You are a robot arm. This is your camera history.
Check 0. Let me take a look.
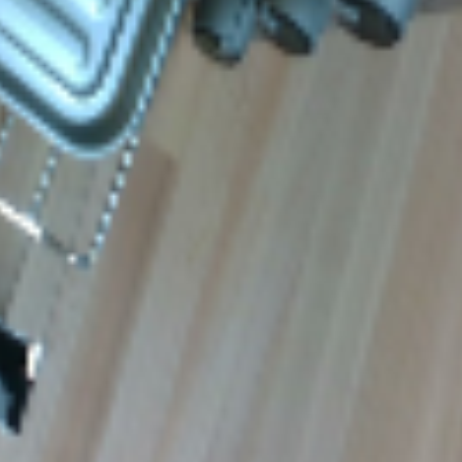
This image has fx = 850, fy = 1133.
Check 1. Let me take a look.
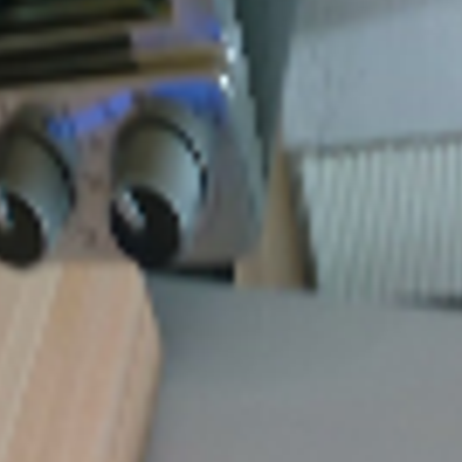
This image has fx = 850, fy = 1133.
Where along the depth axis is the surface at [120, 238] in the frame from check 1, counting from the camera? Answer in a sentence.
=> That's 33 centimetres.
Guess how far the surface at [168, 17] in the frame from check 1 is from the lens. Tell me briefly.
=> 31 centimetres from the camera.
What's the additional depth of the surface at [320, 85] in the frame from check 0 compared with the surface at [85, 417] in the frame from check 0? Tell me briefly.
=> Something like 7 centimetres.
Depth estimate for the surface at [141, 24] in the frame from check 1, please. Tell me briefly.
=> 32 centimetres, roughly.
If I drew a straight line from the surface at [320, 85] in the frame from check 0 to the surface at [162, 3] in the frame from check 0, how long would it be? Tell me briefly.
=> ~19 centimetres
